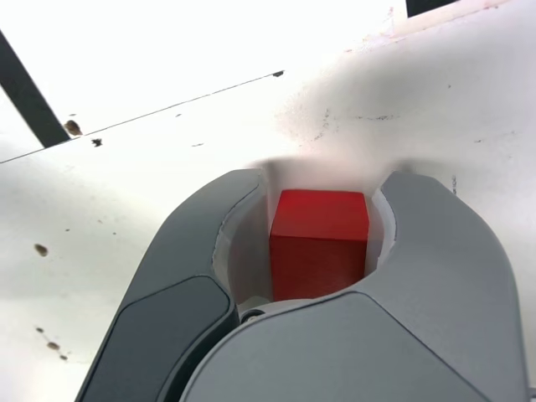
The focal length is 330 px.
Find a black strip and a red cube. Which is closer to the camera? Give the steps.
Black strip: at (19, 87), depth ≈ 16.3 cm
Red cube: at (319, 234), depth ≈ 12.6 cm
Depths: 12.6 < 16.3
Closer: red cube
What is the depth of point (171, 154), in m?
0.17
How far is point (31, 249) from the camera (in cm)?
22.4
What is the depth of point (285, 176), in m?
0.16
